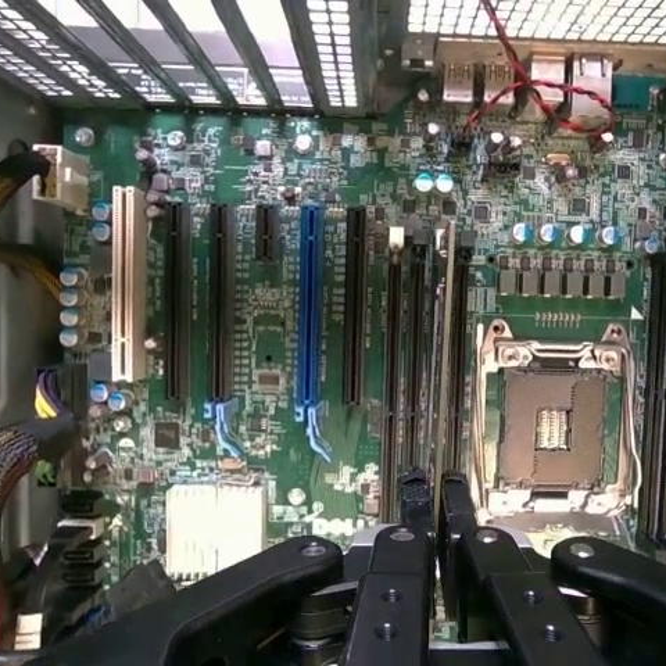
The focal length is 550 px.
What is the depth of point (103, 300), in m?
0.25
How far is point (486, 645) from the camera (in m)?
0.08
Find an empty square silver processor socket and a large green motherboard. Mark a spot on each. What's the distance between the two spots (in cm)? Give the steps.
Empty square silver processor socket: pixel (552, 423), depth ≈ 25.8 cm
Large green motherboard: pixel (268, 179), depth ≈ 25.1 cm
Gap across the image ≈ 17.5 cm
Depth gap = 25.8 − 25.1 = 0.7 cm
Total distance = √(gap across the image² + depth gap²) = √(17.5² + 0.7²) = 17.5 cm
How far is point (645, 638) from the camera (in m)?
0.09
